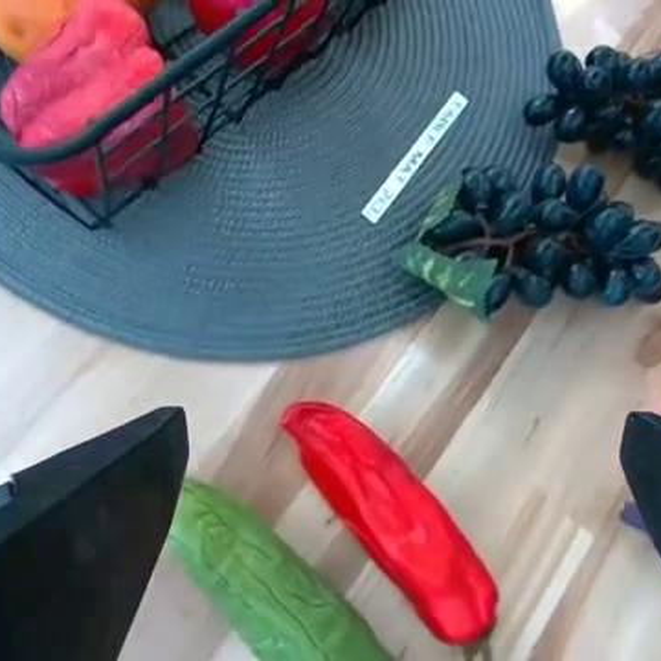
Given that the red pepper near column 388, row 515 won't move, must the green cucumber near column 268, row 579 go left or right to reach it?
Right
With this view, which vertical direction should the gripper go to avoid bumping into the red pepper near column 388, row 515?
Up
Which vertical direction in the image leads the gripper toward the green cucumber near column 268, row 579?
Down
